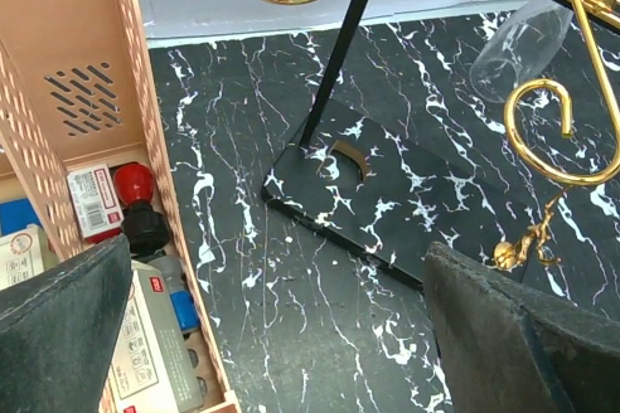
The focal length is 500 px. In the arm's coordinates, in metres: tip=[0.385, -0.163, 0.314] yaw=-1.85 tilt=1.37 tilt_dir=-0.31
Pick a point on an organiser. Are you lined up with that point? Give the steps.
Organiser: pixel (56, 106)
Where the gripper would land if it went straight down: (222, 383)
Error right in the image ≈ -0.149 m
Error up in the image ≈ 0.188 m
Image right, in the arm's axes = (cos(yaw), sin(yaw)) = (cos(-1.85), sin(-1.85)) = (-0.276, -0.961)
Image up, in the arm's axes = (-sin(yaw), cos(yaw)) = (0.961, -0.276)
Move = error right × image right + error up × image up = -0.149 × (-0.276, -0.961) + 0.188 × (0.961, -0.276) = (0.222, 0.091) m
New position = tip + move = (0.385, -0.163) + (0.222, 0.091) = (0.607, -0.072) m
Distance to move = √(0.222² + 0.091²) = 0.240 m
Lined up (within 0.02 m)? 0.240 ≥ 0.02, so no
